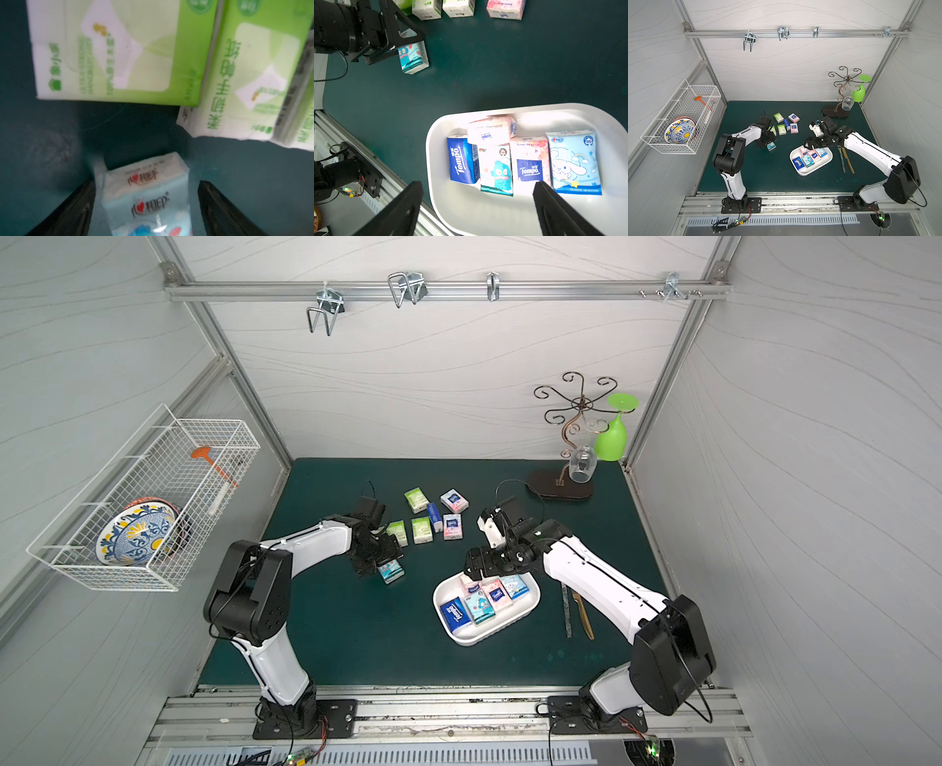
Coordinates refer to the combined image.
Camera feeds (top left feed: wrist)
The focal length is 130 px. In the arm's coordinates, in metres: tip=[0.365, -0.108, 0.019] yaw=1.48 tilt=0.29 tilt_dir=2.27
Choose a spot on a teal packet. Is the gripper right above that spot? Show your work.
Teal packet: pixel (144, 204)
Where the gripper would land: (147, 189)
Offset right in the picture ≈ -0.006 m
Offset up in the picture ≈ 0.011 m, ignoring height (the point only appears below the landing spot because of the viewpoint)
Picture right, in the arm's axes = (cos(yaw), sin(yaw)) = (cos(1.48), sin(1.48)) = (0.091, 0.996)
Picture up, in the arm's axes = (-sin(yaw), cos(yaw)) = (-0.996, 0.091)
Move = offset right · picture right + offset up · picture up = -0.006 · (0.091, 0.996) + 0.011 · (-0.996, 0.091) = (-0.012, -0.005) m
New position = tip + move = (0.365, -0.108) + (-0.012, -0.005) = (0.353, -0.113) m
Length of the move = √((-0.012)² + (-0.005)²) = 0.013 m
Lined up (within 0.02 m)? 0.013 < 0.02, so yes
